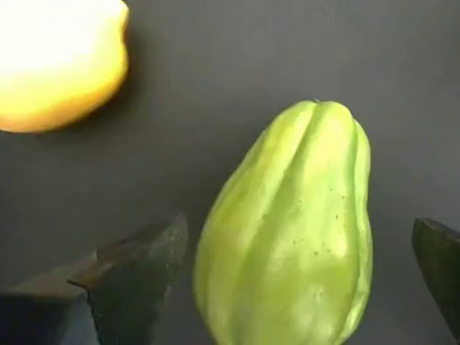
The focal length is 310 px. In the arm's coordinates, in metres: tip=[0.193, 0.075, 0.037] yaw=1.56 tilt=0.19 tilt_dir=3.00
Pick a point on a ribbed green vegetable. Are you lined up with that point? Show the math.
Ribbed green vegetable: at (292, 230)
Going straight down, the gripper lands at: (305, 227)
Offset right in the image ≈ -0.006 m
Offset up in the image ≈ 0.002 m
Image right, in the arm's axes = (cos(yaw), sin(yaw)) = (cos(1.56), sin(1.56)) = (0.011, 1.000)
Image up, in the arm's axes = (-sin(yaw), cos(yaw)) = (-1.000, 0.011)
Move = offset right · image right + offset up · image up = -0.006 · (0.011, 1.000) + 0.002 · (-1.000, 0.011) = (-0.002, -0.006) m
New position = tip + move = (0.193, 0.075) + (-0.002, -0.006) = (0.191, 0.069) m
Distance to move = √((-0.002)² + (-0.006)²) = 0.006 m
Lined up (within 0.02 m)? 0.006 < 0.02, so yes
